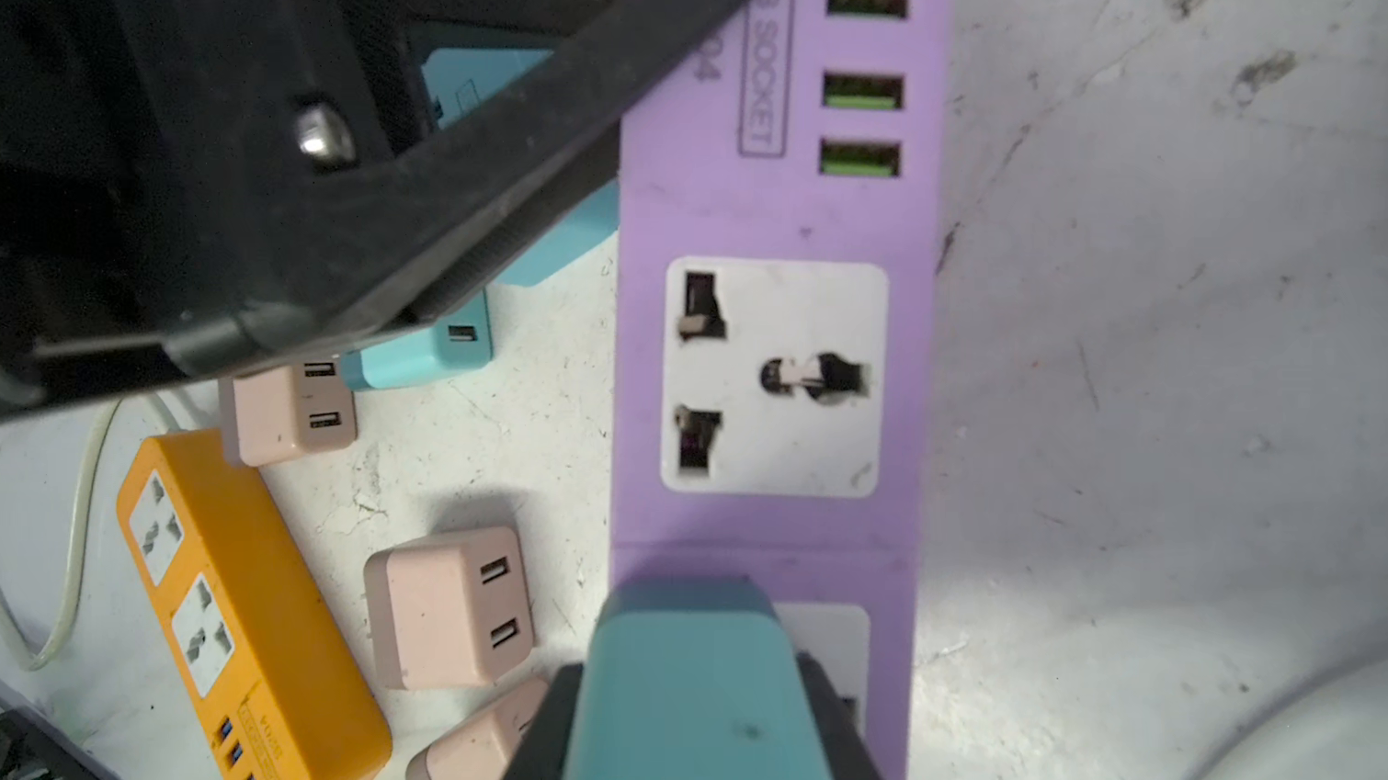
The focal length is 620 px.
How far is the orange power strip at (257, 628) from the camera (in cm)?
23.3
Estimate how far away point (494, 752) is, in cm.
18.0
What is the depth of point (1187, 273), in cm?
12.7
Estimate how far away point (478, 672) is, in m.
0.183
